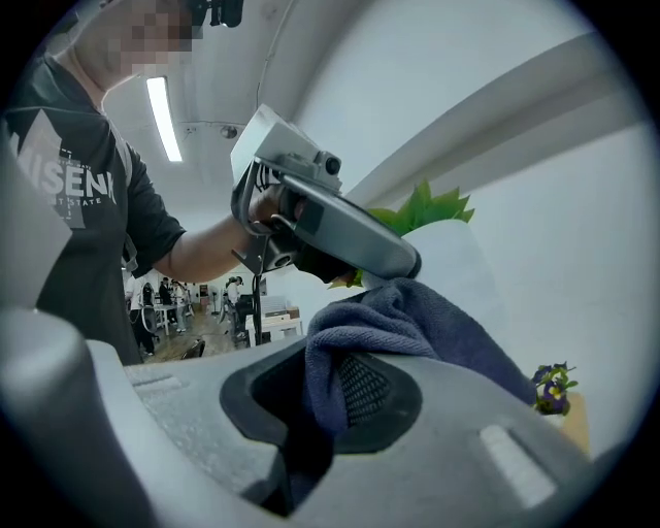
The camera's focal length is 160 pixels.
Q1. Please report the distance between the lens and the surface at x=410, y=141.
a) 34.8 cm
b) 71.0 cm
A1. a

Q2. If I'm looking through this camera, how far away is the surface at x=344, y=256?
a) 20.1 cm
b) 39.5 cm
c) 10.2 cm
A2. c

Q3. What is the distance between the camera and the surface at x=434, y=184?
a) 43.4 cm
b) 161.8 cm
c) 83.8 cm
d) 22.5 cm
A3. a

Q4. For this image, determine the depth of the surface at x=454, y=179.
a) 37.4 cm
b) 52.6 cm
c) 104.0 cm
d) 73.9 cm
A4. a

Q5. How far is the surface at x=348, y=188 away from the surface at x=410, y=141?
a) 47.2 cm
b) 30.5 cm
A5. b

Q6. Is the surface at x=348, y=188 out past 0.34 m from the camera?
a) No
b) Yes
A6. b

